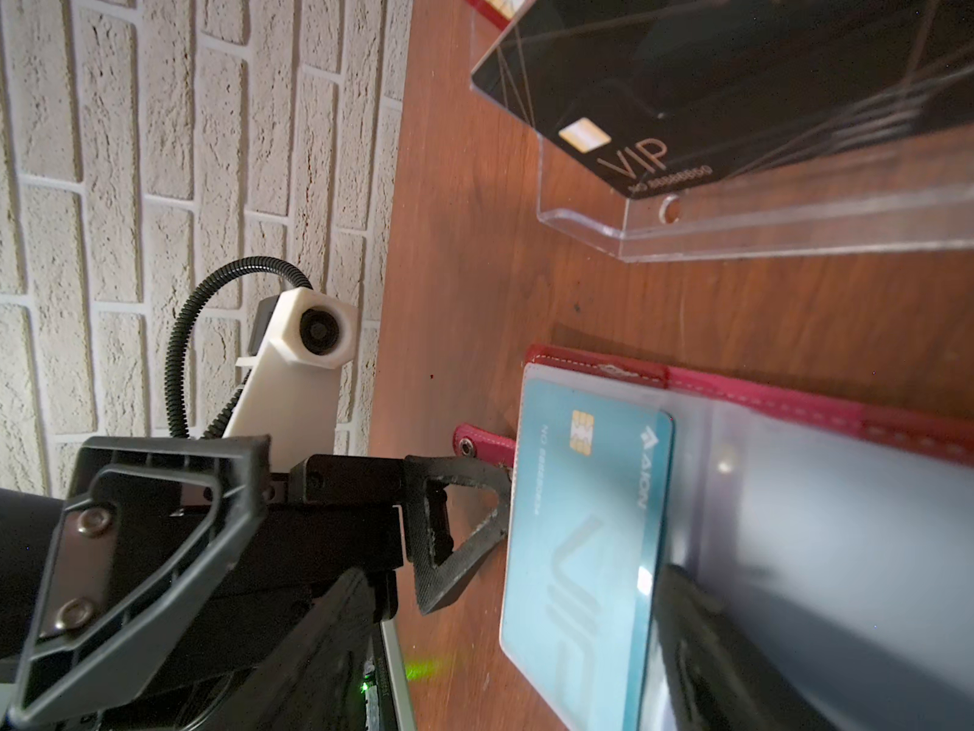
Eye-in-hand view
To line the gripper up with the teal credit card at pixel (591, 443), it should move 2.1 centimetres right and 2.3 centimetres up.
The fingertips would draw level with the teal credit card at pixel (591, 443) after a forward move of 2.1 centimetres.
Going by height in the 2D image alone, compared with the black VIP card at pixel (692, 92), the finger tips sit lower.
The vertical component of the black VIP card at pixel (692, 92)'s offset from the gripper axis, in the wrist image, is 9.4 centimetres up.
